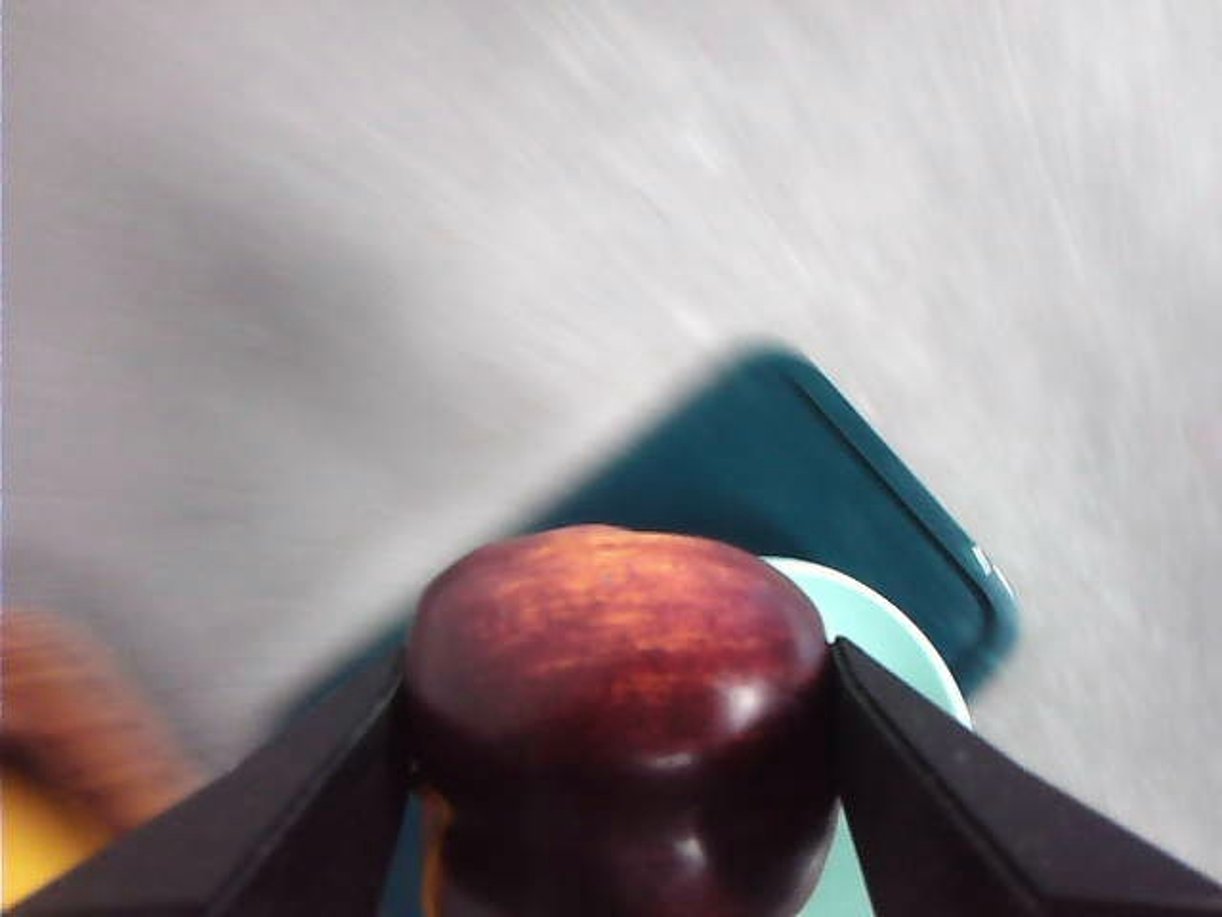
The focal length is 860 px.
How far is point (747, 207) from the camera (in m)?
0.41
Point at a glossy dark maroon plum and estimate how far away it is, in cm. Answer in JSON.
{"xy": [621, 688], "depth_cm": 9.7}
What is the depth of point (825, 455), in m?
0.38
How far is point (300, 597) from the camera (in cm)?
32.9
